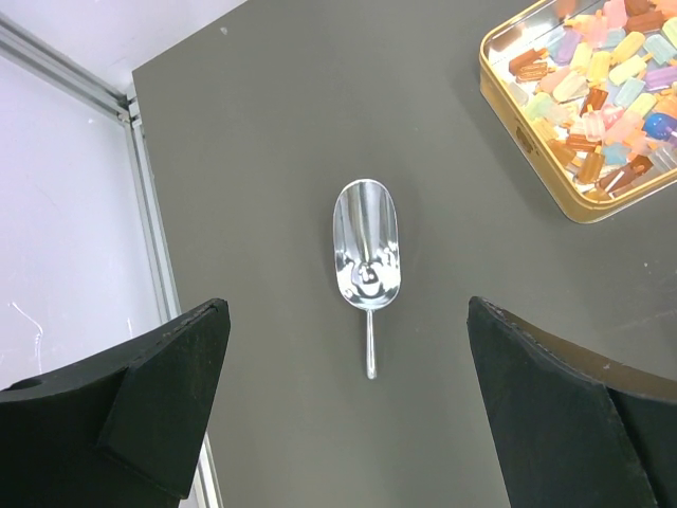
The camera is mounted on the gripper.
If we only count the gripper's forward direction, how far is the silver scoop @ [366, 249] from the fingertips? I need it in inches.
6.5 inches

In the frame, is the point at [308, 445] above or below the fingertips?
below

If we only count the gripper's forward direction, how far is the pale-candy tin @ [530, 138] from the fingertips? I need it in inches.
8.6 inches

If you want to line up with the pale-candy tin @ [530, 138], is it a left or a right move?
right

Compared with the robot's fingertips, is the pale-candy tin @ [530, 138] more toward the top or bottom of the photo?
top

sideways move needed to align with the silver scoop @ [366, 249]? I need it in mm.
right: 18 millimeters

